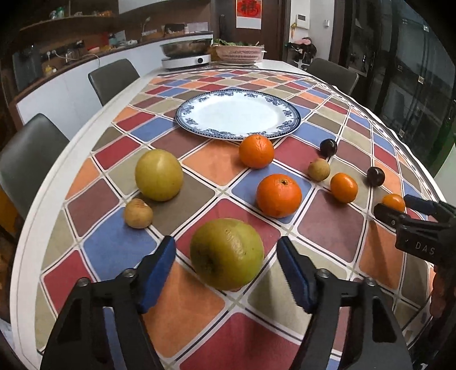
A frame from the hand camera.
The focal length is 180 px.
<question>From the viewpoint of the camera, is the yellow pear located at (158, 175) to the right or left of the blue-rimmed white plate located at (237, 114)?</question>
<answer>left</answer>
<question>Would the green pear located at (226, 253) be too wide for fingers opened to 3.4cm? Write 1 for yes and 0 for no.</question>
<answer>1</answer>
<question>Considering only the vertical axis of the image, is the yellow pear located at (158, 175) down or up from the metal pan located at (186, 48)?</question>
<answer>down</answer>
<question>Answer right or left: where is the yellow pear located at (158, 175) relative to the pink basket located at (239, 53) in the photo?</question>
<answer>left</answer>
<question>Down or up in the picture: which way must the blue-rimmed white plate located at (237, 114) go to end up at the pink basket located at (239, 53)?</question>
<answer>up</answer>
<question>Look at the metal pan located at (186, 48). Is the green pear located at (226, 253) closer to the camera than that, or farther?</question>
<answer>closer</answer>
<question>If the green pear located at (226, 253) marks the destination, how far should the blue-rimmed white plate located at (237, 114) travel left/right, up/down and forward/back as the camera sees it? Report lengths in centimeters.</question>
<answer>left by 2.0cm, down by 17.1cm and back by 19.0cm</answer>
